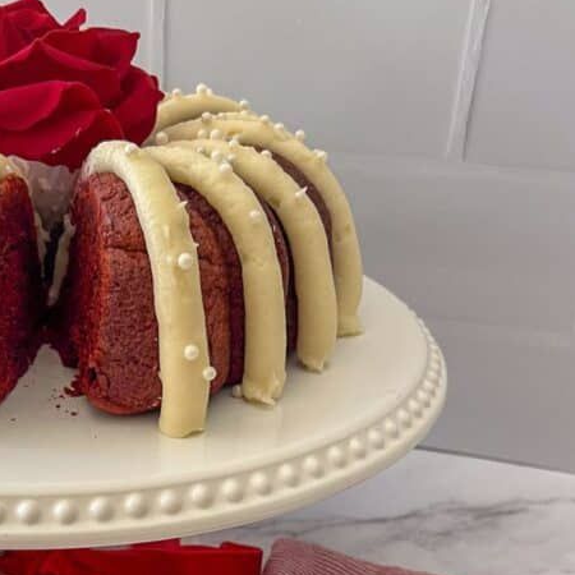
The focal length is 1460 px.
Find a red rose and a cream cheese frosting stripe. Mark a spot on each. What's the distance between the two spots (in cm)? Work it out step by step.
Red rose: pixel (19, 82), depth ≈ 57.3 cm
Cream cheese frosting stripe: pixel (166, 283), depth ≈ 52.9 cm
Difference in the image plane ≈ 9.8 cm
Depth difference = 57.3 - 52.9 = 4.4 cm
Total distance = sqrt(difference in the image plane^2 + depth difference^2) = sqrt(9.8^2 + 4.4^2) = 10.7 cm
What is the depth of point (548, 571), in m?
0.679
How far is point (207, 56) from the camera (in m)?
0.802
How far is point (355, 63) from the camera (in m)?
0.776
